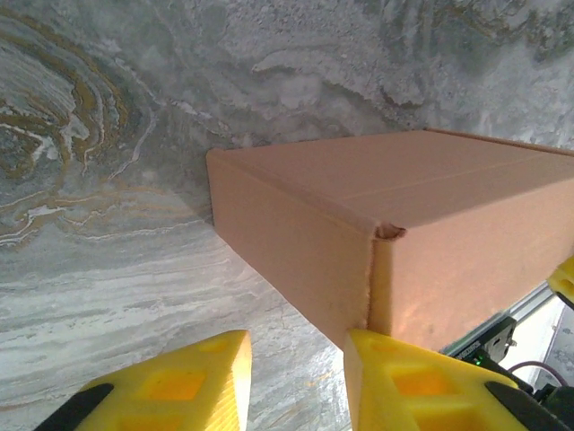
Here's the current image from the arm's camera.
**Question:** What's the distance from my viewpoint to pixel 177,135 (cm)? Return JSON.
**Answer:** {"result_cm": 14.5}

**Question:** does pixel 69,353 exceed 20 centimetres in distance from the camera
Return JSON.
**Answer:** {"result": false}

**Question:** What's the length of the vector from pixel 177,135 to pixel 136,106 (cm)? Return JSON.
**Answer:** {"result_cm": 1.9}

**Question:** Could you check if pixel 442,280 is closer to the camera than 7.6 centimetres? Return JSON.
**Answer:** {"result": false}

